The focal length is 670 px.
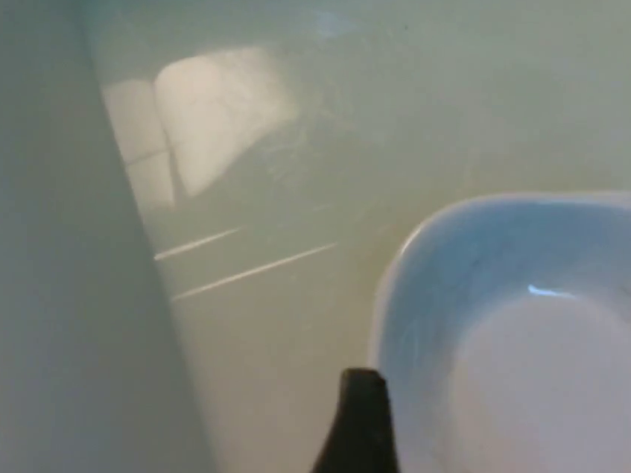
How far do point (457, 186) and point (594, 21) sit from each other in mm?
92

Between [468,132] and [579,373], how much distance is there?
0.102 meters

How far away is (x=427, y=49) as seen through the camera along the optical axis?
0.285 m

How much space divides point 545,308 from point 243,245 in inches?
4.48

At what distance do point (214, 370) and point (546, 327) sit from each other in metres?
0.119

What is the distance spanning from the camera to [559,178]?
0.859ft

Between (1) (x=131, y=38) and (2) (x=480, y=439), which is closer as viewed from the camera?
(2) (x=480, y=439)

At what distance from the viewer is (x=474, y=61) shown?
0.281 m

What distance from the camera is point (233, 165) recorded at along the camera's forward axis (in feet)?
0.905

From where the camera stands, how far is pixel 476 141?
0.886ft

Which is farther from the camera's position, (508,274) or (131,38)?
(131,38)

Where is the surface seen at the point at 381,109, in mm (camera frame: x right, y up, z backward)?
(27, 52, -278)

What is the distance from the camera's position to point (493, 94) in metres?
0.276

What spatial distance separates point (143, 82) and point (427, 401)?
6.90 inches

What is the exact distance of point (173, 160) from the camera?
27.7 centimetres

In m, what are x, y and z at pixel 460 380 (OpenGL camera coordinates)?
(0.049, -0.049, -0.229)

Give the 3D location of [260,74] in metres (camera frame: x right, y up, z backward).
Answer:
(-0.023, 0.069, -0.288)

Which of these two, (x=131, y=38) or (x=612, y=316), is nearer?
(x=612, y=316)

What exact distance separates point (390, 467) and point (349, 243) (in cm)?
18.0

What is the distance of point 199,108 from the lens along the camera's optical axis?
284 millimetres

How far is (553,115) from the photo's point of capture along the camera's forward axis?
0.270 m
